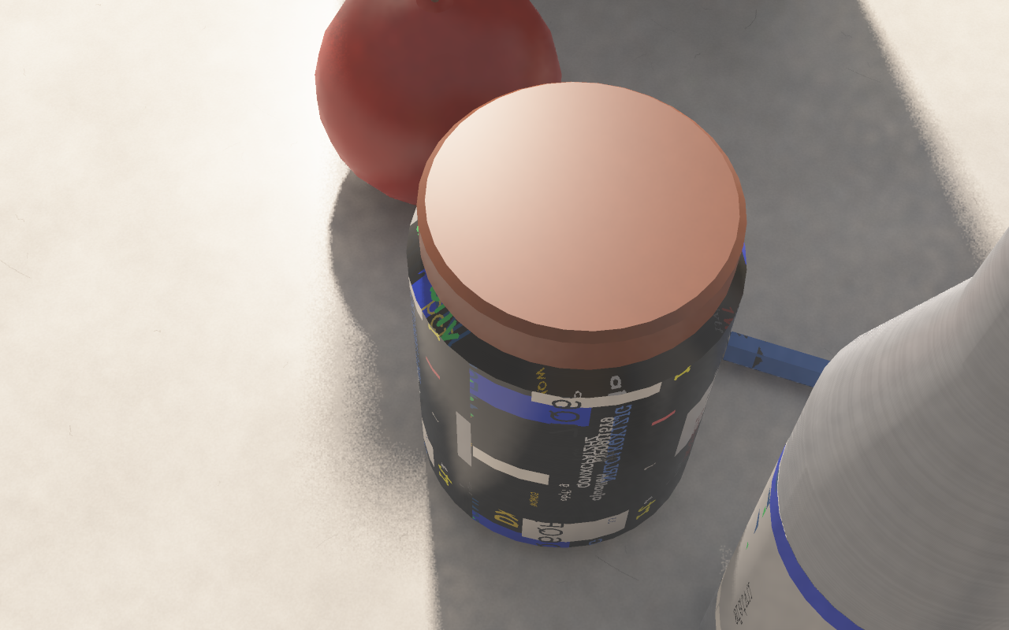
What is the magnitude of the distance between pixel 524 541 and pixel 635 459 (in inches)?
2.25

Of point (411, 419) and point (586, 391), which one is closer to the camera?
point (586, 391)

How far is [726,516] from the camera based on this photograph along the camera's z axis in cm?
35.7

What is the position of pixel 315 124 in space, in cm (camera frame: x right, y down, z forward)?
(-6.9, -7.0, 43.8)

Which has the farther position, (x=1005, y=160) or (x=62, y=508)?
(x=1005, y=160)

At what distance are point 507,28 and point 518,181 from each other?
10.8 cm

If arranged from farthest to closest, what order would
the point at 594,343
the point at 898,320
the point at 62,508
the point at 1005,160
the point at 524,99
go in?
1. the point at 1005,160
2. the point at 62,508
3. the point at 524,99
4. the point at 594,343
5. the point at 898,320

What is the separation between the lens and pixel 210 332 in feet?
1.28

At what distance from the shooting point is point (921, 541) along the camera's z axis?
0.20 m

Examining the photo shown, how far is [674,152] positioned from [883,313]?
149 mm

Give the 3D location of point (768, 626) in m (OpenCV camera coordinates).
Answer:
(0.056, 0.067, 0.256)

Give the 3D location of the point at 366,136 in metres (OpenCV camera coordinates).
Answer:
(-0.043, -0.055, 0.371)

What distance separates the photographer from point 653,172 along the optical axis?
0.28m

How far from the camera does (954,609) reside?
200 millimetres

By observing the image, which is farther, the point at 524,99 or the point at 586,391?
the point at 524,99

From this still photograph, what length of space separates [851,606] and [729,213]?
94 mm

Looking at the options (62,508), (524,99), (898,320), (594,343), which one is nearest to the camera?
(898,320)

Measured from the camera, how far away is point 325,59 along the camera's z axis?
0.38 m

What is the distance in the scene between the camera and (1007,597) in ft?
0.65

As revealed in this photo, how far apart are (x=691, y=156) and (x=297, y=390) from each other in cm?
15.9

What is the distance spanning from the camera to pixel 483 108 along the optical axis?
28.8cm

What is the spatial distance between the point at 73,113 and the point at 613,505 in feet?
0.83

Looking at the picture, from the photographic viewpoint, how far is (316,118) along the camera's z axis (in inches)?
17.29
